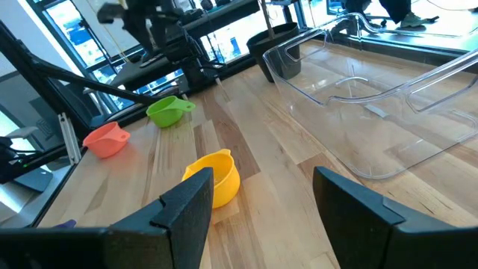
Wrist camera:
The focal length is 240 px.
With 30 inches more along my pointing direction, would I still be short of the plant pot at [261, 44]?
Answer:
no
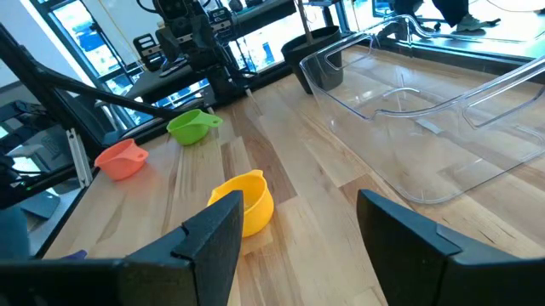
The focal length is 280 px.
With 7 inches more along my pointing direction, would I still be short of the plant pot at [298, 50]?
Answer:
yes
